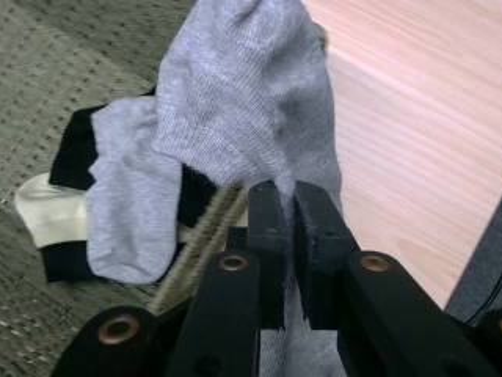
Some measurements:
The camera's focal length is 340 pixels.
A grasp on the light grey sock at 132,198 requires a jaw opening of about 63 millimetres.
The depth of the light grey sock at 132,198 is 257 millimetres.
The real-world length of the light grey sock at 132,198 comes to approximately 140 millimetres.
